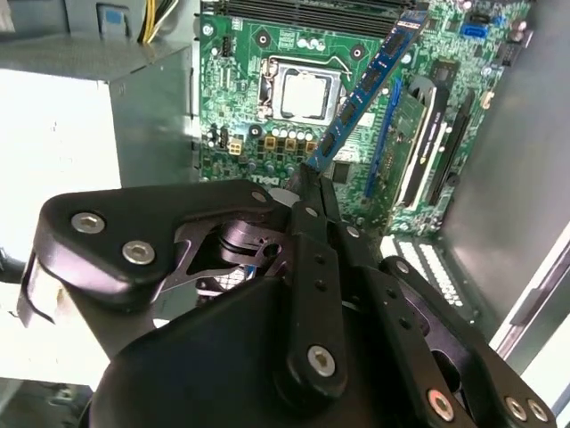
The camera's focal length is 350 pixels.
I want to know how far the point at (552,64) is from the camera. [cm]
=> About 23.2 cm.
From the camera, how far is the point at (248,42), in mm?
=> About 276 mm.
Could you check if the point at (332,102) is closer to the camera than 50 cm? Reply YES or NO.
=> YES.
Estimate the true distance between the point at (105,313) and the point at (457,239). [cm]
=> About 32.6 cm.
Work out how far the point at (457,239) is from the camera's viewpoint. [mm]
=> About 328 mm.
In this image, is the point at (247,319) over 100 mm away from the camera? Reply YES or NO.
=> NO.
